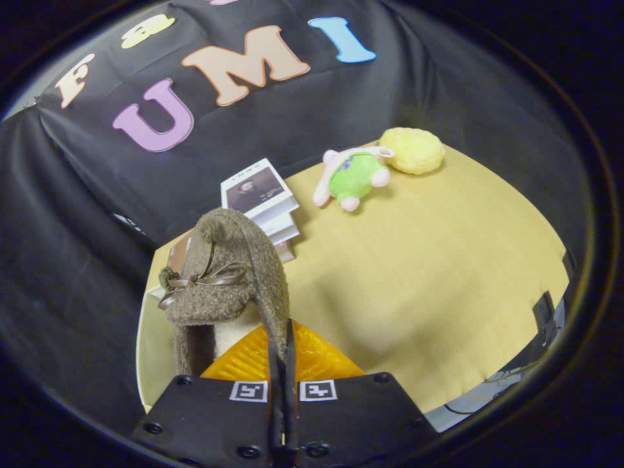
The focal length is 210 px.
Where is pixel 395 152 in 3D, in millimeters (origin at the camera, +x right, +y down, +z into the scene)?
(222, -241, 487)

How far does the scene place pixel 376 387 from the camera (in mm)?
63

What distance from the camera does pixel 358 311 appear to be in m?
0.34

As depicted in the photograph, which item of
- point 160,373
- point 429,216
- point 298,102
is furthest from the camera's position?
point 298,102

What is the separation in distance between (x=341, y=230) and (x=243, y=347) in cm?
39.1

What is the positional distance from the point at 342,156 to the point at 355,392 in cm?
48.7

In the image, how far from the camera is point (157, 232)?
0.85m

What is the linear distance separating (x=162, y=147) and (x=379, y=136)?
86.2cm

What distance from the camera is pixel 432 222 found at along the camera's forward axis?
1.332 ft

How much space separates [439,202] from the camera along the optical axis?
43.1cm

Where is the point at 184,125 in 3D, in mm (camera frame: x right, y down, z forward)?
(-441, -465, 573)

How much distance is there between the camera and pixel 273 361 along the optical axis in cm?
9.3

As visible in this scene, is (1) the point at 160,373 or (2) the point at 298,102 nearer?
(1) the point at 160,373

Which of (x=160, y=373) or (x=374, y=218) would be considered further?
(x=374, y=218)

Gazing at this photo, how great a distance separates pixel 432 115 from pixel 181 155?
3.551ft

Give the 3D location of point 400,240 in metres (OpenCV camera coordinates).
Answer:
(0.179, 0.014, 0.406)

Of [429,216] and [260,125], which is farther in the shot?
[260,125]

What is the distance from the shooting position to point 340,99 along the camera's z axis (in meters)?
0.63

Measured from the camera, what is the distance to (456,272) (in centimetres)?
32.2

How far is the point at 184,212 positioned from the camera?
0.83m

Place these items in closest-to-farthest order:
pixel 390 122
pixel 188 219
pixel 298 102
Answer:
pixel 298 102
pixel 390 122
pixel 188 219

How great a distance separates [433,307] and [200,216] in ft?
3.09

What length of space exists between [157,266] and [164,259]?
0.142ft
